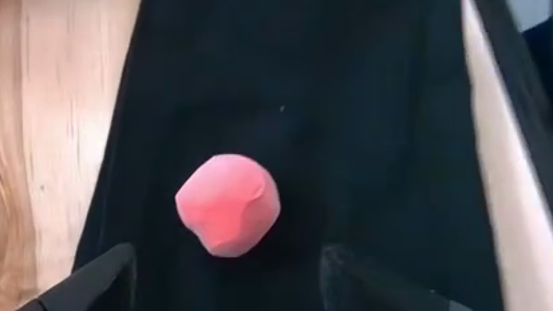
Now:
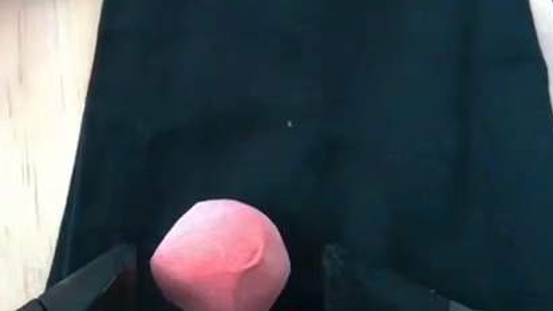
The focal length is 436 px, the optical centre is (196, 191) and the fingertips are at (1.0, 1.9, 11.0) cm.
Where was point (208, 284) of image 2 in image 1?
[221, 216]
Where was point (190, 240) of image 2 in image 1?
[210, 183]
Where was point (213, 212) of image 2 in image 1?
[226, 162]
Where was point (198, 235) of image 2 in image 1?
[216, 179]
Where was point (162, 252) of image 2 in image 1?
[184, 190]
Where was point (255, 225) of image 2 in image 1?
[257, 173]
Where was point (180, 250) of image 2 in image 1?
[198, 188]
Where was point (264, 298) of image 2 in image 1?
[262, 223]
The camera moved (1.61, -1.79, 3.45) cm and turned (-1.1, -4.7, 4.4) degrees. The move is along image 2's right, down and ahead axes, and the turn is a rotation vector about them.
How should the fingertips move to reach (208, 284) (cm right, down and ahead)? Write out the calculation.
In image 1: (221, 216)
Lens distortion: small
With the camera's turn undone = (221, 216) rotated by (1.1, 4.7, -4.4) degrees = (259, 204)
Disparity in y = 204 - 284 = -80 px
Pixels from centre = 204 - 191 = 13 px
Depth = (focal length * move down - pixels from centre * move ahead) / disparity = (436 * (-1.79) - 13 * 3.45) / (-80) = (-780.44 - 44.85) / (-80) = -825.29 / (-80) = 10.3 cm
Right of the camera = (x - centre x) * depth / focal length = (208 - 196) * 10.3 / 436 = 0.3 cm
Down from the camera = (y - centre y) * depth / focal length = (284 - 191) * 10.3 / 436 = 2.2 cm
Offset = (right, down, depth) - fingertips = (0.3, 2.2, 10.3) - (1.0, 1.9, 11.0) = (-0.7, 0.3, -0.7) cm
Between the fingers? yes
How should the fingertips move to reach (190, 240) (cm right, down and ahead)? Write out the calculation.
In image 1: (210, 183)
Lens distortion: small
With the camera's turn undone = (210, 183) rotated by (1.1, 4.7, -4.4) degrees = (245, 172)
Disparity in y = 172 - 240 = -68 px
Pixels from centre = 172 - 191 = -19 px
Depth = (focal length * move down - pixels from centre * move ahead) / disparity = (436 * (-1.79) - (-19) * 3.45) / (-68) = (-780.44 - (-65.55)) / (-68) = -714.89 / (-68) = 10.5 cm
Right of the camera = (x - centre x) * depth / focal length = (190 - 196) * 10.5 / 436 = -0.1 cm
Down from the camera = (y - centre y) * depth / focal length = (240 - 191) * 10.5 / 436 = 1.2 cm
Offset = (right, down, depth) - fingertips = (-0.1, 1.2, 10.5) - (1.0, 1.9, 11.0) = (-1.1, -0.7, -0.5) cm
Between the fingers? yes
